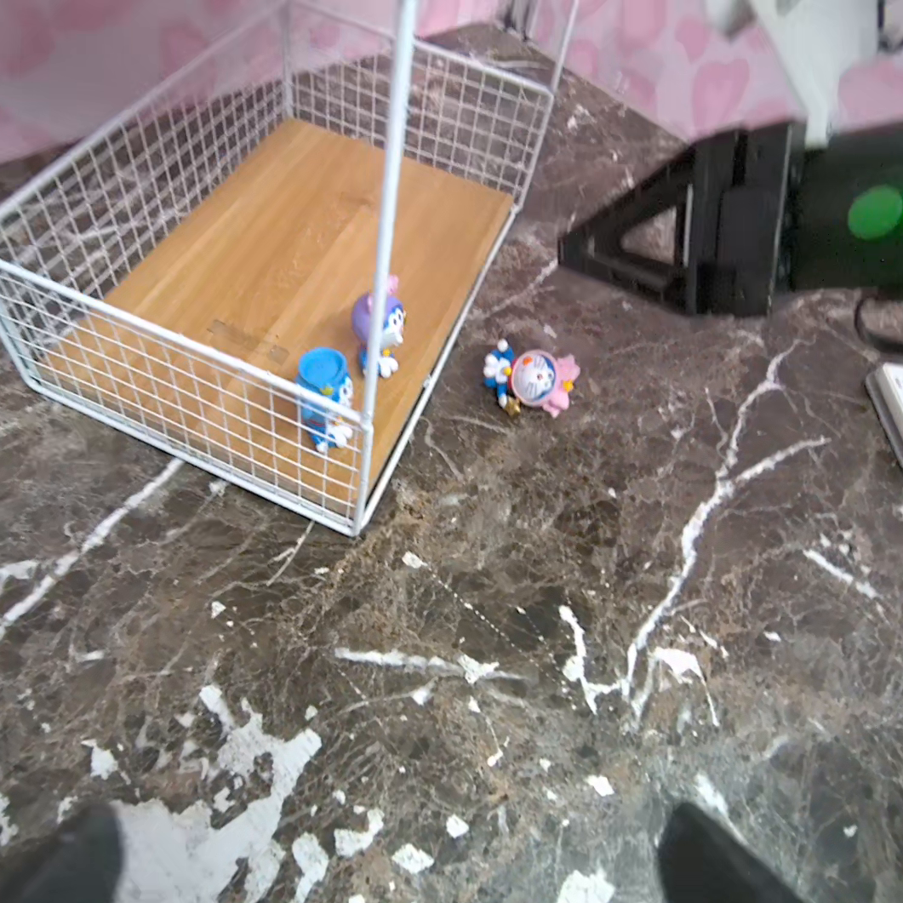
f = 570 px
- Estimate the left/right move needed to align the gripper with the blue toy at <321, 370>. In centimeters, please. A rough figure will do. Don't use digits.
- left three centimetres
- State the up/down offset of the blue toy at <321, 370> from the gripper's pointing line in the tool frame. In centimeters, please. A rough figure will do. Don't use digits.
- up two centimetres
